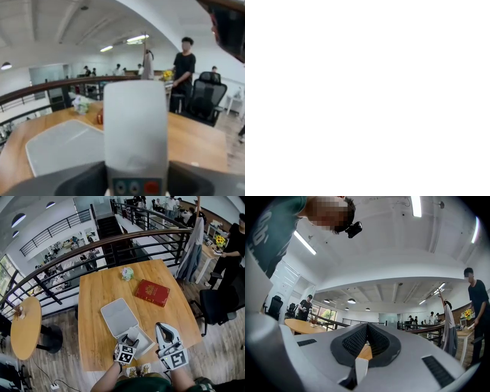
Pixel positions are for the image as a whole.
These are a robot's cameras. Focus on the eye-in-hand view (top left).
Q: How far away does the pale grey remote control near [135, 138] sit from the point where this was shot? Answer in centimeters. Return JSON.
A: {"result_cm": 8.2}
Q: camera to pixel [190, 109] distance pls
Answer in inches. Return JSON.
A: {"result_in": 47.8}
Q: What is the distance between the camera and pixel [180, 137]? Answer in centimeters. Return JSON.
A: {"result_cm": 32.4}
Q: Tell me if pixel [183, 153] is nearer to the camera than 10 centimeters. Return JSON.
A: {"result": false}
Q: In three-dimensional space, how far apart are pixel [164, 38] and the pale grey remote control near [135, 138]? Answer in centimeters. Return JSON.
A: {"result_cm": 293.8}
